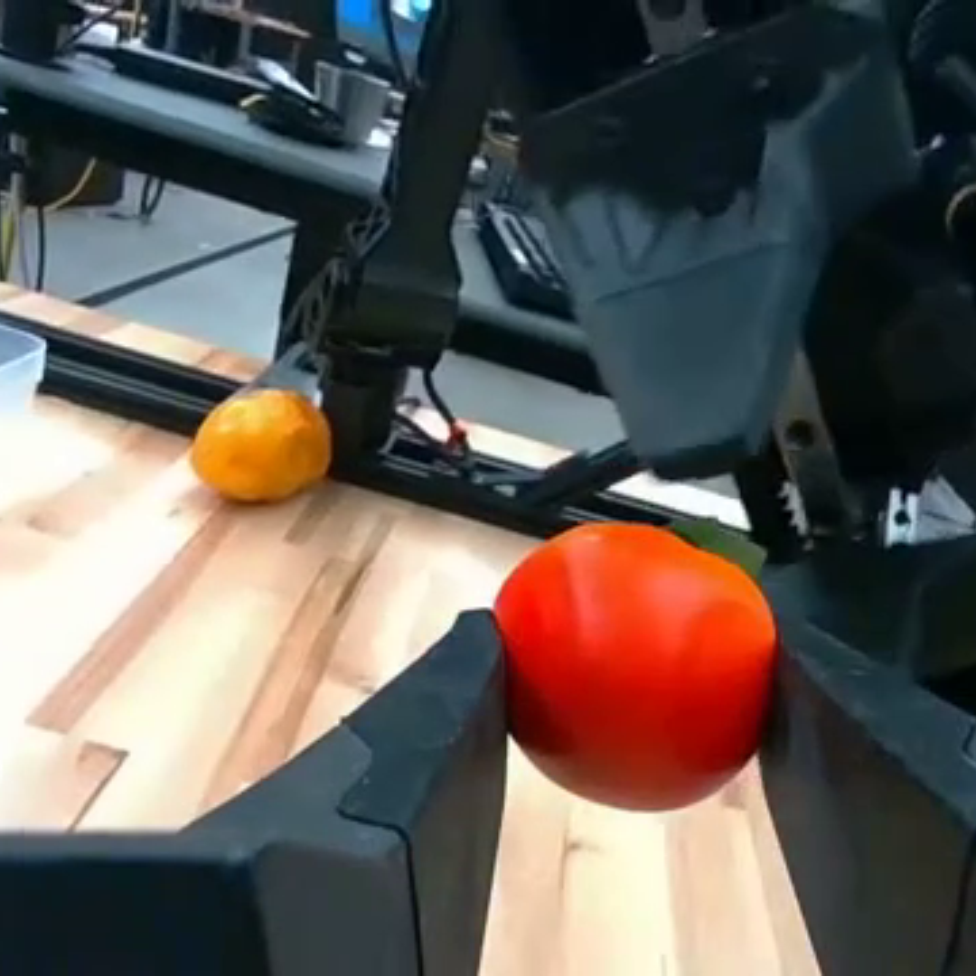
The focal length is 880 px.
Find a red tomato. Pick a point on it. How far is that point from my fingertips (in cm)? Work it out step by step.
Where the fingertips would meet: at (634, 650), depth ~ 11.0 cm
Red tomato: at (643, 611), depth ~ 9.1 cm
Forward = object depth - fingertip depth = 9.1 - 11.0 = -1.9 cm
Right of the fingertips ~ -0.1 cm
Down from the fingertips ~ -0.7 cm
Distance = sqrt(forward**2 + right**2 + down**2) = sqrt((-1.9)**2 + (-0.1)**2 + (-0.7)**2) = 2.0 cm
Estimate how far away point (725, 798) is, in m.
0.43
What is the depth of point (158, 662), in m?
0.39
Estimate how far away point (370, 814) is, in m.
0.06
